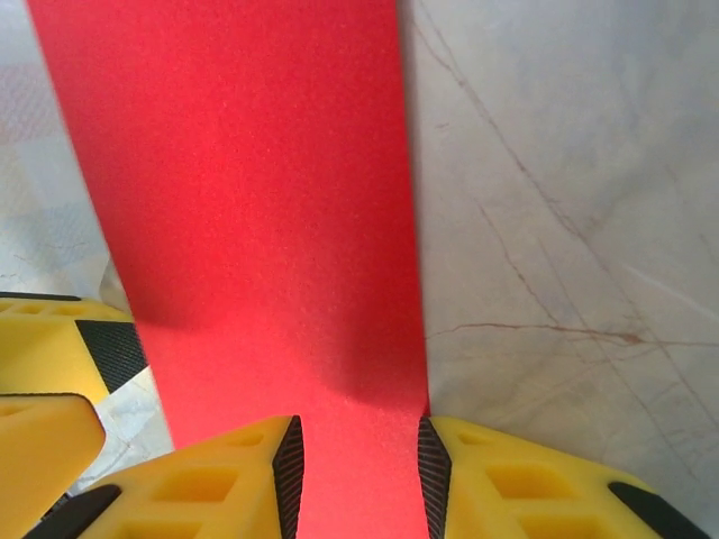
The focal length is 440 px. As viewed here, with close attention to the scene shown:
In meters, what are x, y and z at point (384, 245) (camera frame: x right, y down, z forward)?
(0.005, -0.005, 0.078)

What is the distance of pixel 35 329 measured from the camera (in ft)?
0.469

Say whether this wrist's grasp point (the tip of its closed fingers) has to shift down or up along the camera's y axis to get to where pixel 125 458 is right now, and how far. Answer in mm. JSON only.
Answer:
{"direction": "down", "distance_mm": 67}

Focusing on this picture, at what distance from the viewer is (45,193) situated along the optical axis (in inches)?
6.26

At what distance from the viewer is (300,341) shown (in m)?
0.101

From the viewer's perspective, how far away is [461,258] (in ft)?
0.236

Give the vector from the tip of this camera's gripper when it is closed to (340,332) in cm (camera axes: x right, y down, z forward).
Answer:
(-0.4, -2.2, 0.0)

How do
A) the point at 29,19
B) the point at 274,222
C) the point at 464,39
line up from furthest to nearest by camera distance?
the point at 29,19, the point at 274,222, the point at 464,39

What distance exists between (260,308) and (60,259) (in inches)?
4.75

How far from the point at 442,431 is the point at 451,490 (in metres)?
0.014

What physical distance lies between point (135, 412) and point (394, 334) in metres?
0.162

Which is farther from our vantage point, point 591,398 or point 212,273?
point 212,273

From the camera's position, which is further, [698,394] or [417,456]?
[417,456]

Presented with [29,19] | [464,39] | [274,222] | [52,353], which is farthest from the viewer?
[52,353]

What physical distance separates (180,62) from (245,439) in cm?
7.4

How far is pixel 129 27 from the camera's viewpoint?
9.3 cm

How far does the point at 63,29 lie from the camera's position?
4.23 inches

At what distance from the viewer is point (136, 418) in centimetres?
19.8

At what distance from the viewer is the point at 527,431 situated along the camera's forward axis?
3.07 inches

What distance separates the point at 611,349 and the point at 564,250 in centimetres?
1.6

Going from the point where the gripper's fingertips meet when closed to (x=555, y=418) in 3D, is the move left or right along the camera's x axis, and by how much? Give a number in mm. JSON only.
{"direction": "right", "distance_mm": 32}

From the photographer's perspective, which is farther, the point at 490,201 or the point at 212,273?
the point at 212,273

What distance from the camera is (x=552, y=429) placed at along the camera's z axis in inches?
2.95

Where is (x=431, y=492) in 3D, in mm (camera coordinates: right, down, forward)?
(14, 41, 80)

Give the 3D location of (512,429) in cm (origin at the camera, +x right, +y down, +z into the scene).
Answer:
(2.9, 2.9, 8.0)

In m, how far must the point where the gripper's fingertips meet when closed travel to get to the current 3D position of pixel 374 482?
0.023

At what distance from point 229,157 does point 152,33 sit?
0.030m
